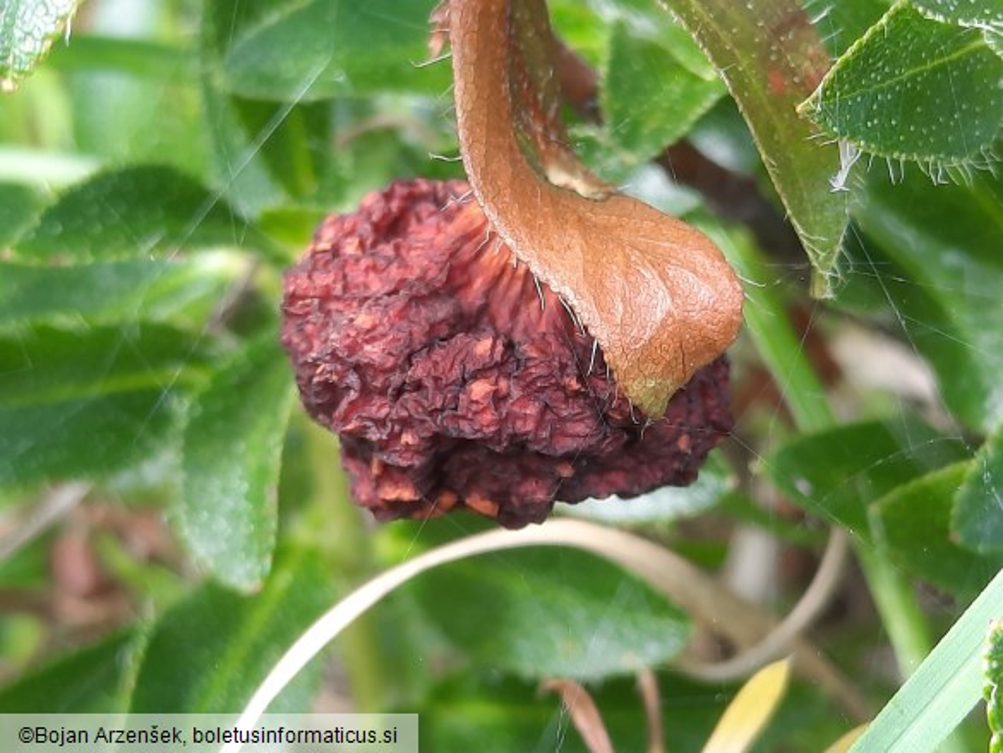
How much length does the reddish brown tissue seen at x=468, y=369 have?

18 millimeters

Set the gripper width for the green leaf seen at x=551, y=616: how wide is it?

7 millimeters

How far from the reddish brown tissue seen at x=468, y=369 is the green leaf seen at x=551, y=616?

31 millimeters

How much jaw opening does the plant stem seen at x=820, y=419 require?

2 millimeters

